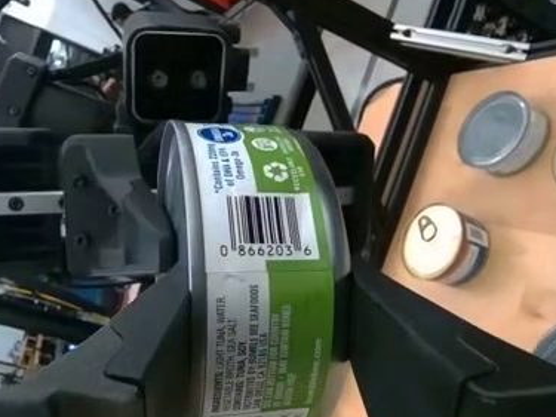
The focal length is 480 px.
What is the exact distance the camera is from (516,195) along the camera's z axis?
52.2 cm

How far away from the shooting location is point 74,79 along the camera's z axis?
26.8 cm

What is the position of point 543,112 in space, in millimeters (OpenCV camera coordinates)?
(276, -101, 526)

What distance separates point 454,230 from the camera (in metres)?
0.523

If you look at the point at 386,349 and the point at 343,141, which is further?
the point at 343,141

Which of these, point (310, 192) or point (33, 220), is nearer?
point (310, 192)

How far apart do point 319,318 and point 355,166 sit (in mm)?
152

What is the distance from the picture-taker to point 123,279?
7.52 inches

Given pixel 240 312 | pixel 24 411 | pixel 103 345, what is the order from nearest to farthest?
pixel 24 411
pixel 103 345
pixel 240 312

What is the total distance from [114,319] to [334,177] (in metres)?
0.176

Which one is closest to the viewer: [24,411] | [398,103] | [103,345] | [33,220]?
[24,411]

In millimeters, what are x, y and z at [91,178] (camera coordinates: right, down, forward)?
(-74, -12, 184)

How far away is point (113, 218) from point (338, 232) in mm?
116

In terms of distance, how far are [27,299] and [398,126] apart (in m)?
0.762

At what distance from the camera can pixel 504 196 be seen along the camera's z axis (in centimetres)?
53.4

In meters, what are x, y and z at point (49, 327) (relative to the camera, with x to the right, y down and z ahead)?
(-0.457, 0.238, 0.919)

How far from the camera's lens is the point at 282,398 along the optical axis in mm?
96

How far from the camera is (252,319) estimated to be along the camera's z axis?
0.090 metres

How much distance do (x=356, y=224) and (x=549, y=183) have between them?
1.090 feet

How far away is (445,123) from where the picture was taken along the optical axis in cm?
65.4

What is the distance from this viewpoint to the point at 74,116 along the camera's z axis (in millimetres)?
262

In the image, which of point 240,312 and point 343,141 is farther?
point 343,141

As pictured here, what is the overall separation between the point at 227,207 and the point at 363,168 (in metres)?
0.156
